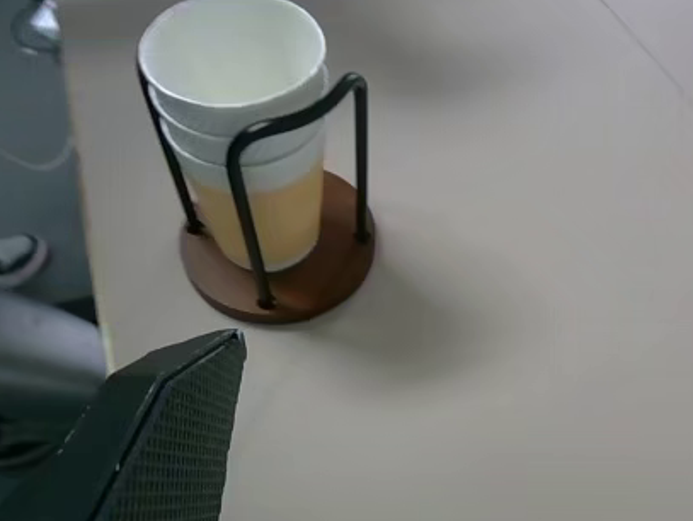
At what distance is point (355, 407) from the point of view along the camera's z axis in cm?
31.3

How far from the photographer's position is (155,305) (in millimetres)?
349

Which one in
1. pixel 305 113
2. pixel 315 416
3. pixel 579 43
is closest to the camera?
pixel 305 113

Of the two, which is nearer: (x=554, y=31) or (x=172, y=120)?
(x=172, y=120)

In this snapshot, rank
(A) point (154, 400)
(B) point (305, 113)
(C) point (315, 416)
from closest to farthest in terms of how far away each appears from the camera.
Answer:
(A) point (154, 400) → (B) point (305, 113) → (C) point (315, 416)

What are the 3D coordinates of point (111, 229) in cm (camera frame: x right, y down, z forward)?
(-12.7, -1.7, 37.9)

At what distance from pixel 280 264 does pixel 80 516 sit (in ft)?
0.93

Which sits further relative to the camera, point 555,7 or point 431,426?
point 555,7

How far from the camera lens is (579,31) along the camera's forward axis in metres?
0.48

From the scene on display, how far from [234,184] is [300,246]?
3.20 inches

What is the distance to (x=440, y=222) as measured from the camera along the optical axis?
14.83 inches

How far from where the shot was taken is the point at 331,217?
370mm

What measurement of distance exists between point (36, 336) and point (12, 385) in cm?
4.2

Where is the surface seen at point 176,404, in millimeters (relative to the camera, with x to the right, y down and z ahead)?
(-19, 17, 78)

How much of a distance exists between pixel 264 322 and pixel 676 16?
1.304 ft

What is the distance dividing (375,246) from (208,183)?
107 mm

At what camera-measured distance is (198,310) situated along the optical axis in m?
0.35

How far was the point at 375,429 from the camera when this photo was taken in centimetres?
30.6

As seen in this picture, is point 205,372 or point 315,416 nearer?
point 205,372

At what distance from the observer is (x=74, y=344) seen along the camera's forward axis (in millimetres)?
559

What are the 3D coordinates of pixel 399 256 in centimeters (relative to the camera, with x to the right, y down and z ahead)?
(2.9, -0.2, 36.4)

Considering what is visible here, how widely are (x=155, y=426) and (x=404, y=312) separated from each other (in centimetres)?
27.6

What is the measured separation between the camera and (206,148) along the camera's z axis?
267mm
